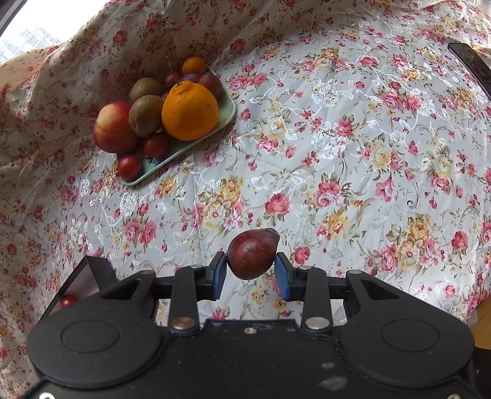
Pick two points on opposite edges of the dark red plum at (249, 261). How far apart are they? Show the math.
Real size ~ 3.2 cm
Endpoints: (245, 280), (257, 229)
Size in the image = sqrt((257 - 245)**2 + (280 - 229)**2) = 52 px
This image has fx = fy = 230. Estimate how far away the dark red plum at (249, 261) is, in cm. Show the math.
Distance from the camera = focal length * real size / size in the image = 230 * 3.2 / 52 = 14.2 cm
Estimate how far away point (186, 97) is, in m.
0.217
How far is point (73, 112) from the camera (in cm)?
27.6
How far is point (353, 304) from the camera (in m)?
0.071
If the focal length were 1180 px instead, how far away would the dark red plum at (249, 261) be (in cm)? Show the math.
Distance from the camera = focal length * real size / size in the image = 1180 * 3.2 / 52 = 72.6 cm
